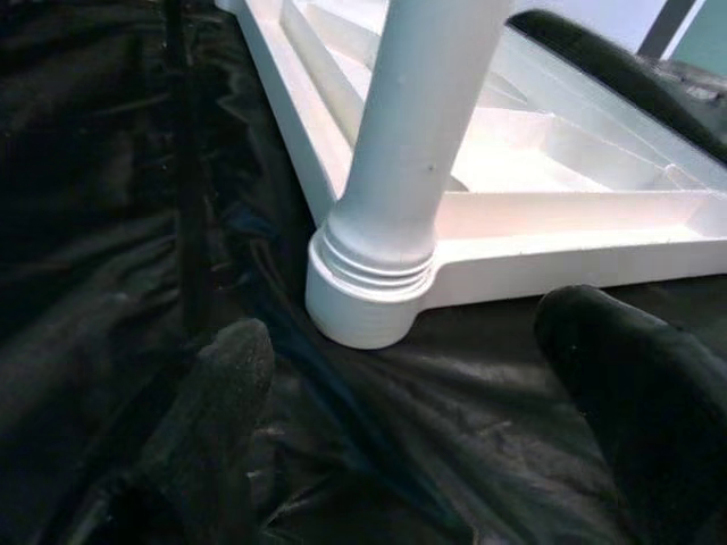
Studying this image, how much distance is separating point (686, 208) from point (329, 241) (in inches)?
10.89

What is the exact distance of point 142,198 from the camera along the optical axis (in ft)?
0.717

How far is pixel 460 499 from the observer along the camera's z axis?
14.8 centimetres

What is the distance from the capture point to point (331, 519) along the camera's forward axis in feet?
0.446

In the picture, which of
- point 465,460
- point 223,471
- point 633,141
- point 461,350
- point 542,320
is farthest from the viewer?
point 633,141

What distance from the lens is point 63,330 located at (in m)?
0.158

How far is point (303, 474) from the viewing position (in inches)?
5.65

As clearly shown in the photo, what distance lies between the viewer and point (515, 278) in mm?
209

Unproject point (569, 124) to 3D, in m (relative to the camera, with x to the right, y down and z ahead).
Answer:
(0.161, -0.119, 0.373)

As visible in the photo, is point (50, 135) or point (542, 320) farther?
point (50, 135)

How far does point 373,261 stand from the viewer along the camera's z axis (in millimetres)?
161

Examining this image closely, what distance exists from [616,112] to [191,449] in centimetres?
45.5

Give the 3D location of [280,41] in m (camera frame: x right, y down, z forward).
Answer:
(-0.066, -0.170, 0.340)

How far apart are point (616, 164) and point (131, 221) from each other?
0.345 metres

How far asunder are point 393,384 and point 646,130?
0.355 m

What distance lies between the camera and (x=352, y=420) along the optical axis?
160 mm

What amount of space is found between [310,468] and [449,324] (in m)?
0.089

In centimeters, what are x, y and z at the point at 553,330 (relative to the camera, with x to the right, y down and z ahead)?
(3.9, 1.3, 9.8)

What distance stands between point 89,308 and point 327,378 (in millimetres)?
91

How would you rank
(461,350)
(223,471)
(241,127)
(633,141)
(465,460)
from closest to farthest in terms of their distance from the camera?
(223,471) < (465,460) < (461,350) < (241,127) < (633,141)

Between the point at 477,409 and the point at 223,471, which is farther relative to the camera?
the point at 477,409

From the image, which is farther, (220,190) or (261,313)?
(220,190)

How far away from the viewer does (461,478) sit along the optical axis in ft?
0.504
